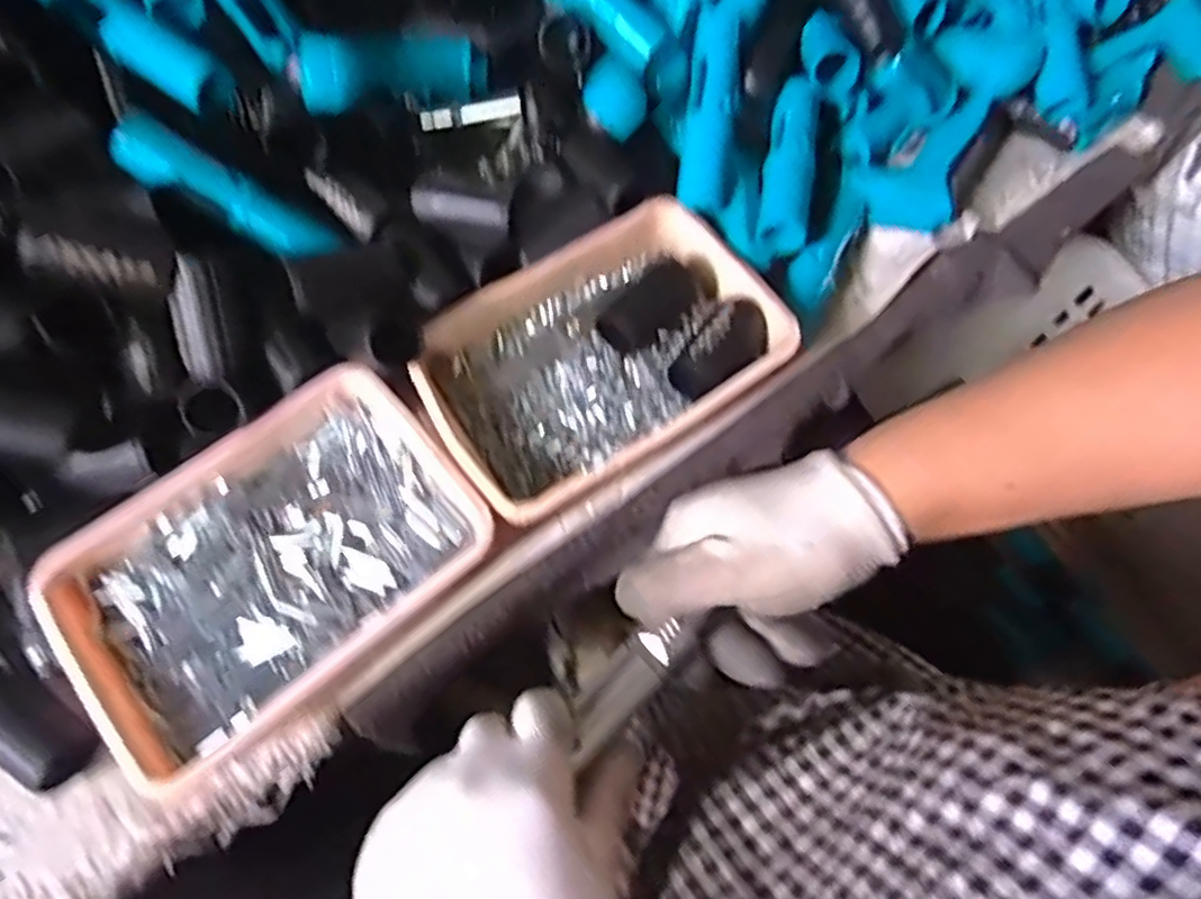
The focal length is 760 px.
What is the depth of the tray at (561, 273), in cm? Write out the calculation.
Endpoints: (446, 451), (749, 265)
Physical size ≈ 21.0 cm
Size in the image = √((749 - 446)² + (451 - 265)²) = 356 px
Distance from the camera = focal length × physical size / size in the image = 760 × 21.0 / 356 = 44.8 cm
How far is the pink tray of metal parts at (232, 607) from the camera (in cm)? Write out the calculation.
Endpoints: (80, 699), (446, 455)
Physical size ≈ 23.0 cm
Size in the image = √((446 - 80)² + (699 - 455)²) = 440 px
Distance from the camera = focal length × physical size / size in the image = 760 × 23.0 / 440 = 39.7 cm
